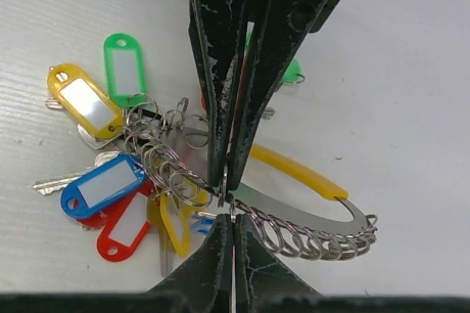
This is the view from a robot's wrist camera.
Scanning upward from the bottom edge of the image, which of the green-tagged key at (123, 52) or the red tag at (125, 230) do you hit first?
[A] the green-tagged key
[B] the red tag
[B] the red tag
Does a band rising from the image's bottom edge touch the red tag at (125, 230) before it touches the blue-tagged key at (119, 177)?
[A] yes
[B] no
[A] yes
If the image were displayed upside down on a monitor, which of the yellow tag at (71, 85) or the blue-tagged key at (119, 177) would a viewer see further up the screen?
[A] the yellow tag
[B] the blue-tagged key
[B] the blue-tagged key
